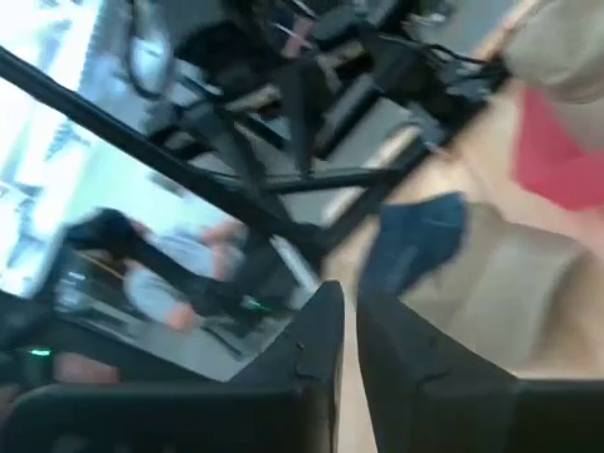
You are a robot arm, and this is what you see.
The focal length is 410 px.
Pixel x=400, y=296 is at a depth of 44.9 cm.
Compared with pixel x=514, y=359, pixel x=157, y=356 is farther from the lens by 206.8 cm.
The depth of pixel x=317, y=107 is 29.8 cm.
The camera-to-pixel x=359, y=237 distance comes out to 75.7 cm.
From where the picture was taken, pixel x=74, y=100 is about 65.6 cm away.
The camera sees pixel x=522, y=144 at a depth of 40.6 cm.
